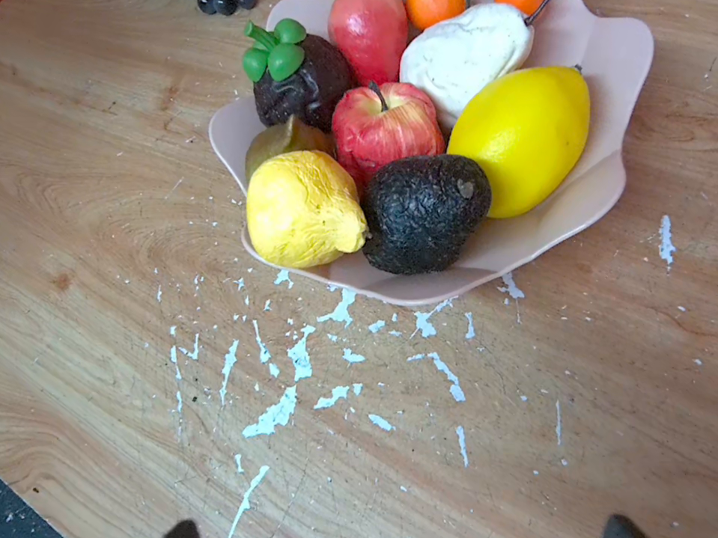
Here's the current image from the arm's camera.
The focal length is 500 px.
How far is the yellow pear at column 304, row 211 located from the pale pink scalloped fruit bowl at column 618, row 54 in m? Round it.
about 0.19 metres
Camera distance of the red apple at column 384, row 129 in m? Round it.
about 0.27 metres
Ranking the white pear at column 466, row 50 and the yellow pear at column 304, row 211 by distance from the camera, which comes out farther?
the white pear
What distance separates pixel column 242, row 405 from the camera in m? Round it.
about 0.32 metres
The dark avocado at column 424, row 215 is it farther from camera than the pale pink scalloped fruit bowl at column 618, row 54?
nope
